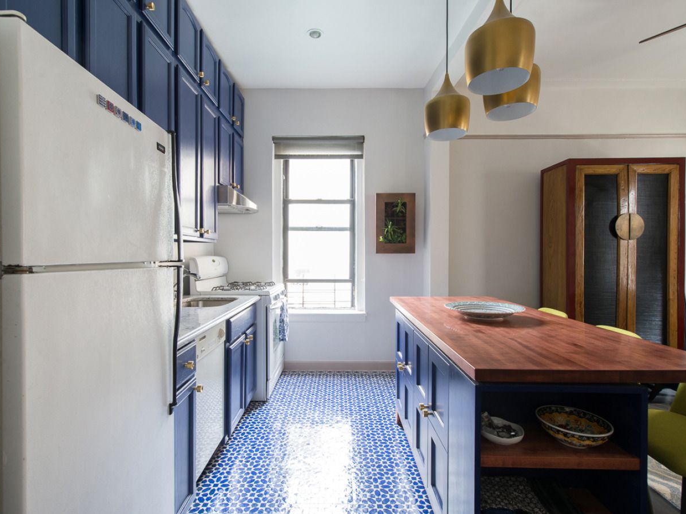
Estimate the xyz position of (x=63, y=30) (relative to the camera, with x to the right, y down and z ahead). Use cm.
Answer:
(-96, -78, 111)

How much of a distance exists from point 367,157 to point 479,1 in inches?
61.1

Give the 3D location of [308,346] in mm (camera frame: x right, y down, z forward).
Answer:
(-364, 949, 3480)

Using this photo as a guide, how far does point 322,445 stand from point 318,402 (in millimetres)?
601

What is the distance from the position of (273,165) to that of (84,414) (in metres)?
3.02

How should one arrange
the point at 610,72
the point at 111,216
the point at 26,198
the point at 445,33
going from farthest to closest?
the point at 610,72 > the point at 445,33 > the point at 111,216 > the point at 26,198

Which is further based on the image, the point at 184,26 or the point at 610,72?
the point at 610,72

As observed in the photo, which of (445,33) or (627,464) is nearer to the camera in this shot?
(627,464)

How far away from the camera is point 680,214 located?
9.49ft

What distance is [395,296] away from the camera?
3502 millimetres

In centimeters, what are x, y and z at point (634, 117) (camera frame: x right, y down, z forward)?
(293, -141, 337)

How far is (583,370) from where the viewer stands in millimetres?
971

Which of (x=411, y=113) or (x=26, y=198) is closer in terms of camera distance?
(x=26, y=198)

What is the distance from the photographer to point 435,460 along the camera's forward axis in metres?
1.47

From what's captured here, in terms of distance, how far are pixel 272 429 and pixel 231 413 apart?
1.27ft

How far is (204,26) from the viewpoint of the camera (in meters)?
2.43

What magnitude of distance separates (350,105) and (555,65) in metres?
1.90

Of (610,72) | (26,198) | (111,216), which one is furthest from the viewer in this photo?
(610,72)

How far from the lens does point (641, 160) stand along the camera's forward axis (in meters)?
2.91

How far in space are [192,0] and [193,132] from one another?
2.91 feet

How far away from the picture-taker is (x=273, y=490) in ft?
5.72

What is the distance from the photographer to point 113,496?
2.85 feet

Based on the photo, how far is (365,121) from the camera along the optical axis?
135 inches
